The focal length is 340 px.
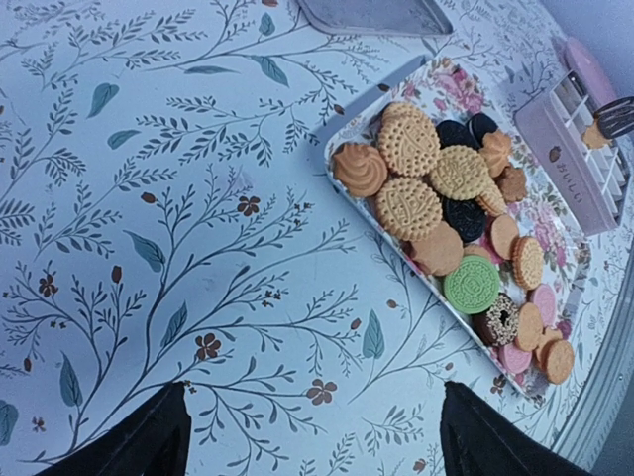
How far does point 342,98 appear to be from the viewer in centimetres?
25.5

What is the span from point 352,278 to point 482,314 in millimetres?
107

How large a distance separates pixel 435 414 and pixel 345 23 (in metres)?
0.35

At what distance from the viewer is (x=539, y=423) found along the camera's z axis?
9.80 inches

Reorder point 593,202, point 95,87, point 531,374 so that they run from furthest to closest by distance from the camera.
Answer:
1. point 593,202
2. point 531,374
3. point 95,87

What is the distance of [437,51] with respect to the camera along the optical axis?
0.32 meters

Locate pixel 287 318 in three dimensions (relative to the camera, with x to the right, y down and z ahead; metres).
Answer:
(-0.016, 0.052, 0.201)

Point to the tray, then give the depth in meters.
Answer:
(416, 92), 0.282 meters

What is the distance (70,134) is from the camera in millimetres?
181

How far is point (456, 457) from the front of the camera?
78 mm

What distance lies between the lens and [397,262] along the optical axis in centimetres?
23.5

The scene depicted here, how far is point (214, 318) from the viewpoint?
0.19m

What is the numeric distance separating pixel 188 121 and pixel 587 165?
389mm

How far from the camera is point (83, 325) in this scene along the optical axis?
16.0cm

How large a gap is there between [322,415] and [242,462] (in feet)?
0.19

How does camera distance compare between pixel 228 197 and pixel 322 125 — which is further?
pixel 322 125

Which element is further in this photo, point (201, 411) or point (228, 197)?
point (228, 197)

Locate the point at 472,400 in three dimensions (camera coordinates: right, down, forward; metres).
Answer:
(0.043, 0.045, 0.077)
